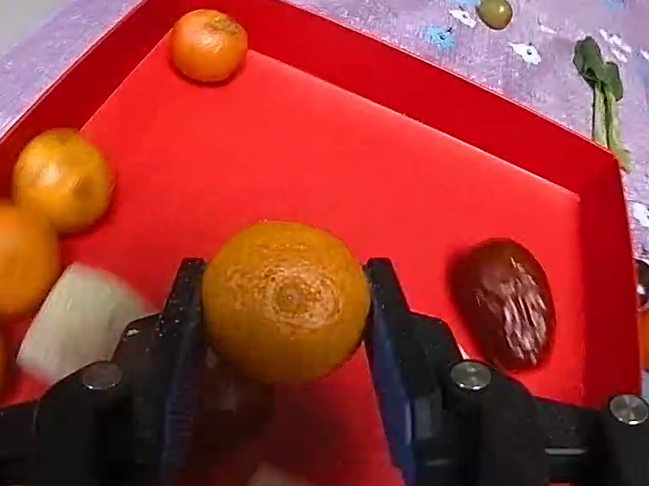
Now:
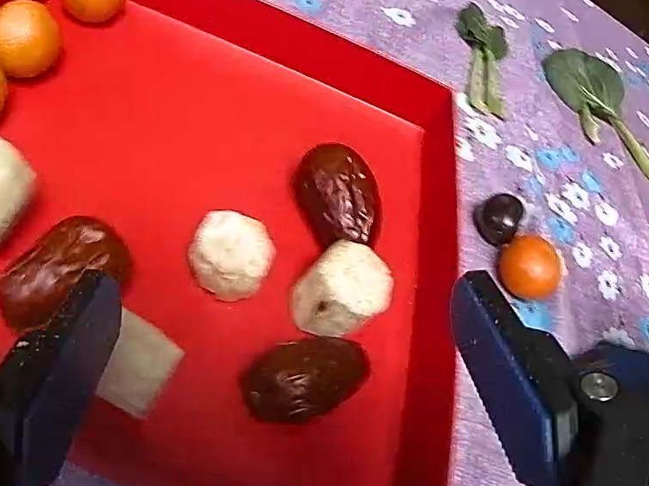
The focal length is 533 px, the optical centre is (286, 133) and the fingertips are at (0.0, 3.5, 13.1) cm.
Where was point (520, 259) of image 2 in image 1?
out of view
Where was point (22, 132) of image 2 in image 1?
[131, 234]
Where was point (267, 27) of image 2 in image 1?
[414, 79]
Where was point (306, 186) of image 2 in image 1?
[472, 295]
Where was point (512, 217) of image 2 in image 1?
[644, 285]
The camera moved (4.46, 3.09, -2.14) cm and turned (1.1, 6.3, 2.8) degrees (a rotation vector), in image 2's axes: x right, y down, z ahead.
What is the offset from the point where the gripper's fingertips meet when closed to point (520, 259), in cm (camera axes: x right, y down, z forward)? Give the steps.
In image 1: out of view, so can't triangulate
Depth ~ 24.1 cm
Right of the camera ~ 11.6 cm
Down from the camera ~ 6.2 cm
From the fingertips = (right, down, depth) - fingertips = (11.6, 6.2, 24.1) - (0.0, 3.5, 13.1) = (11.6, 2.7, 11.0) cm
Would the fingertips close on that exact spot? no
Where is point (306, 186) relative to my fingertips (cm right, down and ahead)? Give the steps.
In image 1: (472, 295)
Lens distortion: too large to triangulate
Depth ~ 22.1 cm
Right of the camera = (x - centre x) * depth / focal length = (306 - 286) * 22.1 / 533 = 0.8 cm
Down from the camera = (y - centre y) * depth / focal length = (186 - 133) * 22.1 / 533 = 2.2 cm
From the fingertips = (right, down, depth) - fingertips = (0.8, 2.2, 22.1) - (0.0, 3.5, 13.1) = (0.8, -1.3, 9.0) cm
Would the fingertips close on that exact spot? no
